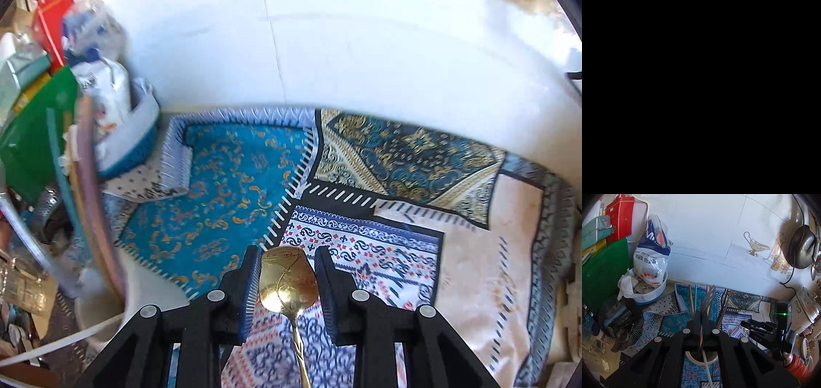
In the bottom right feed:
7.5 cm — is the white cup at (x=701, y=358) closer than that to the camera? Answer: no
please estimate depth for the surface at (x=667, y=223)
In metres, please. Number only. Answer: 0.250
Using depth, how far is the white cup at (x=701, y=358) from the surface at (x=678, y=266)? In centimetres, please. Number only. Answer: 34.6
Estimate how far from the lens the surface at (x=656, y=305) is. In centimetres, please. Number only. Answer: 31.5
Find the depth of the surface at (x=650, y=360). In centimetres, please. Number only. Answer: 4.1
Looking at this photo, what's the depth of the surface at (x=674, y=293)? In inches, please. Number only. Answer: 15.8
